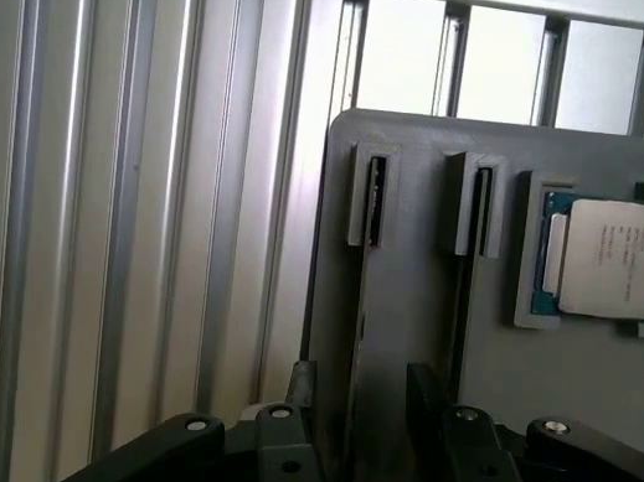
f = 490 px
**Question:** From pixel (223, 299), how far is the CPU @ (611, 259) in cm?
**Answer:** 14.6

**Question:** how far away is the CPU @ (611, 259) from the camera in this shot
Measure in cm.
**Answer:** 17.4

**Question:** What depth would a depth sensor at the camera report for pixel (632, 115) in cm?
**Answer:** 19.6

